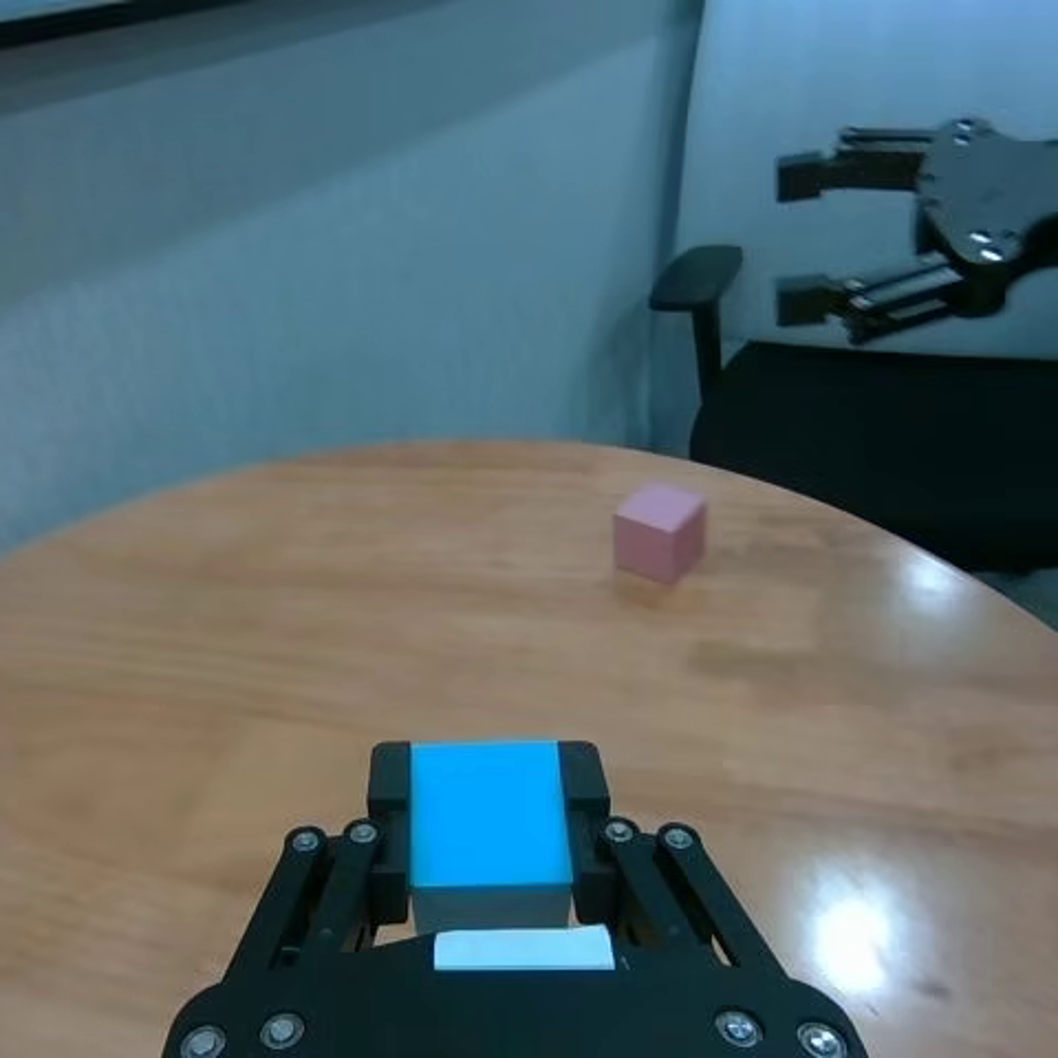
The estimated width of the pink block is 1.6 inches.
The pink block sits 14.6 inches from the camera.
